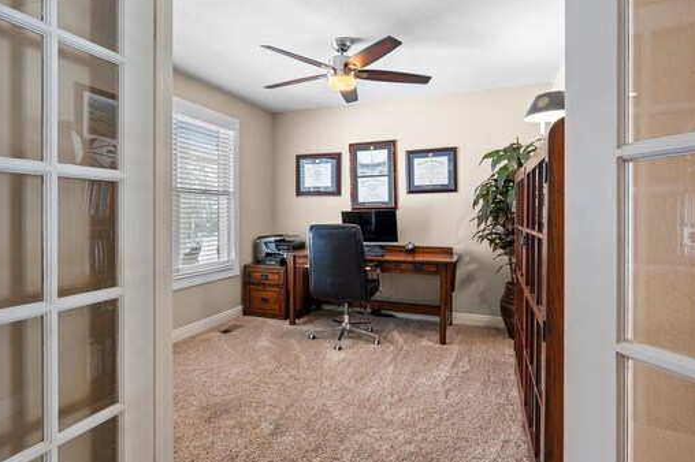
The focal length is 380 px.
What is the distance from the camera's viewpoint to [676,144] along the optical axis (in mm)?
644

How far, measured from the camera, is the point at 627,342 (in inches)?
28.7

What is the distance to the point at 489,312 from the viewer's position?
4.00 metres

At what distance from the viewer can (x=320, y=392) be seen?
2.51m

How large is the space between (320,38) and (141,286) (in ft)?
7.53

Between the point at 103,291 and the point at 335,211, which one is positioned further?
the point at 335,211

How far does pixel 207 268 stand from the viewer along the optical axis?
150 inches

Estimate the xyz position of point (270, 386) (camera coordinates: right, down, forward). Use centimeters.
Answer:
(-53, 105, 259)

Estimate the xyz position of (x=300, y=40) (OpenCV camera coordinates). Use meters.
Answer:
(-0.36, -1.43, 2.76)

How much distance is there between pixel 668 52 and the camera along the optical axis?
70cm

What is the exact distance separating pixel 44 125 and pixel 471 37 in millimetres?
2733

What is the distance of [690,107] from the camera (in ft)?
2.20

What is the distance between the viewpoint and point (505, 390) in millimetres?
2546

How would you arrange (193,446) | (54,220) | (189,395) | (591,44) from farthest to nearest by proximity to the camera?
(189,395)
(193,446)
(54,220)
(591,44)

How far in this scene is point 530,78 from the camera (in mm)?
3604

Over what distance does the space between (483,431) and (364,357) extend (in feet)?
3.90

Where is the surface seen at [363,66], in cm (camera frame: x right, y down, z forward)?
(11, -117, 262)

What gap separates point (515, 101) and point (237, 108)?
9.71 feet

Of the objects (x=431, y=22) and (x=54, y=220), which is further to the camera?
(x=431, y=22)

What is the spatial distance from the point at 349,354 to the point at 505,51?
276 cm

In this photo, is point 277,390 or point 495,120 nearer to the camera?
point 277,390

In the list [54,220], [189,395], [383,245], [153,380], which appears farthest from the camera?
[383,245]

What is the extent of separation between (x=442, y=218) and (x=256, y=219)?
217cm
